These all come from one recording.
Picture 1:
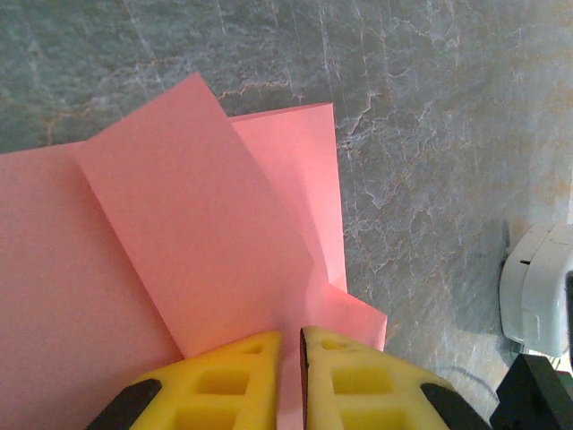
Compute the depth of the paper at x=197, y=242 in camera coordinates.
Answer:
7.3 cm
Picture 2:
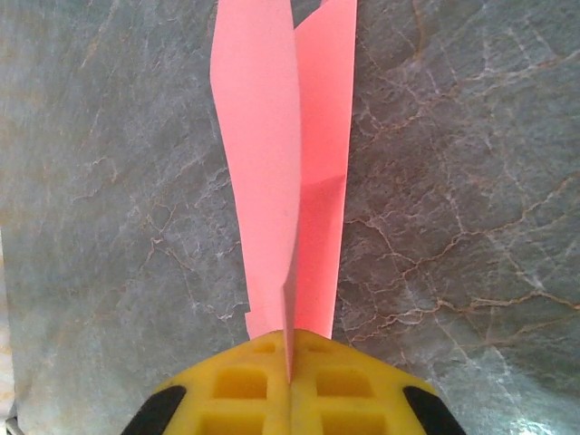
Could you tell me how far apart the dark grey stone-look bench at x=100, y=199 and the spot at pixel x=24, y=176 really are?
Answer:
21.7 cm
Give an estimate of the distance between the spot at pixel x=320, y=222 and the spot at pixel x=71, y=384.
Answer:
34.7 cm
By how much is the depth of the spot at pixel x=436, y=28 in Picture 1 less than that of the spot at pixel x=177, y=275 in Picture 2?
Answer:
4.6 cm
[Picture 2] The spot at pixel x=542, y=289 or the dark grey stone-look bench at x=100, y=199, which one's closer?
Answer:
The spot at pixel x=542, y=289
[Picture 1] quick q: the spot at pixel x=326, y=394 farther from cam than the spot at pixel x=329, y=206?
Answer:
No
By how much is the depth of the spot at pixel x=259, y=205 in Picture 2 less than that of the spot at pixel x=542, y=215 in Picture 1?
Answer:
22.1 cm
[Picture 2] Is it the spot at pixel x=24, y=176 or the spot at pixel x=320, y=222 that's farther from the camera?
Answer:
The spot at pixel x=24, y=176
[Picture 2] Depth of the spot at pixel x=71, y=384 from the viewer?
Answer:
34.0 cm
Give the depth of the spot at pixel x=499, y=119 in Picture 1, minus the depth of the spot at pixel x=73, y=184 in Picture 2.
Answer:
-6.7 cm
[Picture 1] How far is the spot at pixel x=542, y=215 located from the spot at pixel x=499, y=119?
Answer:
20.2 cm
